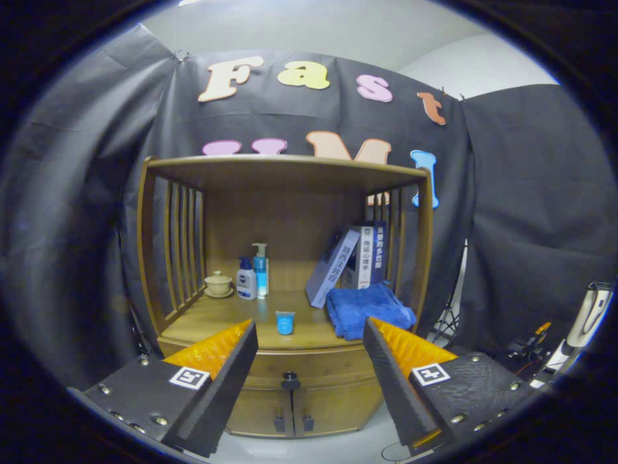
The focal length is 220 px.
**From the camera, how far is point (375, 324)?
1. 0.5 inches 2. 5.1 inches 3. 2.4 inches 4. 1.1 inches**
2

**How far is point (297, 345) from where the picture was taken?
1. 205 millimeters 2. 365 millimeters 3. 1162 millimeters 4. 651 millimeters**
2

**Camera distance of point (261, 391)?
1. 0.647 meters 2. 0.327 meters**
2

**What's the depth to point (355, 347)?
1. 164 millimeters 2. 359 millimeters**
2

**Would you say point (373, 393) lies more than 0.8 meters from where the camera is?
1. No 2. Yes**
1

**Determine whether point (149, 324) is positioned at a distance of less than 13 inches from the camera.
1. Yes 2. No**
2

